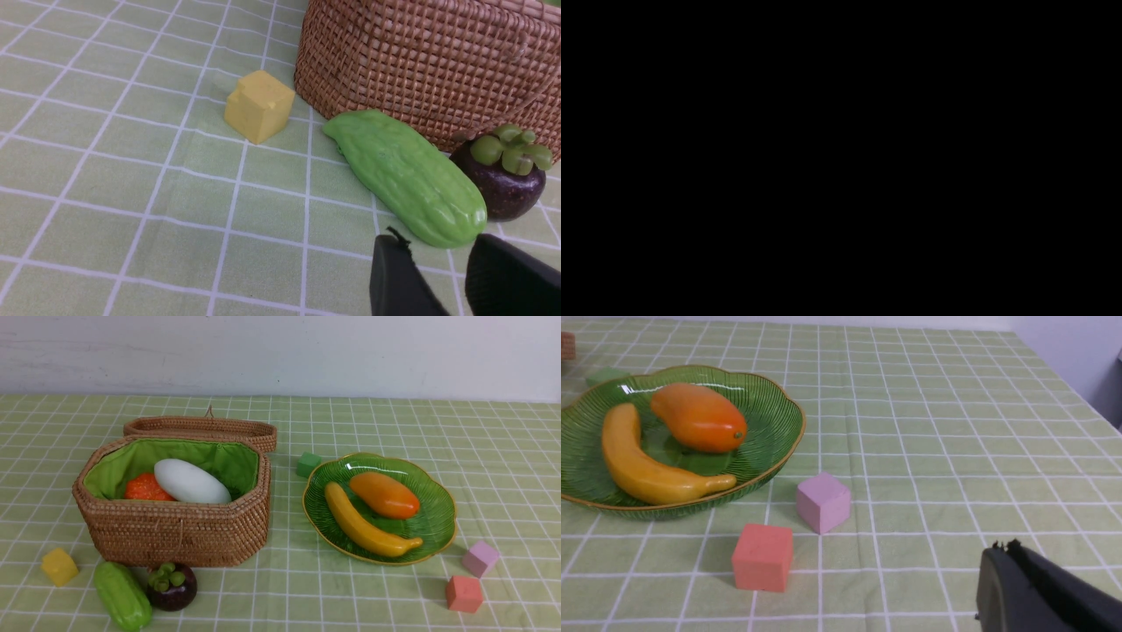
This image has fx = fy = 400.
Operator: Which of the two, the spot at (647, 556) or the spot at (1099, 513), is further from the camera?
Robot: The spot at (1099, 513)
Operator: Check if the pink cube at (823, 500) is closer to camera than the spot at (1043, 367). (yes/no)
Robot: Yes
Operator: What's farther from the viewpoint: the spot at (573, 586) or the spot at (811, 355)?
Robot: The spot at (811, 355)
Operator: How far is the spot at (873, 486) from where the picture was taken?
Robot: Approximately 415 millimeters
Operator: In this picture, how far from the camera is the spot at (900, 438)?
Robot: Approximately 489 millimeters
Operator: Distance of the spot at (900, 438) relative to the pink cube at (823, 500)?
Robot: Approximately 186 millimeters
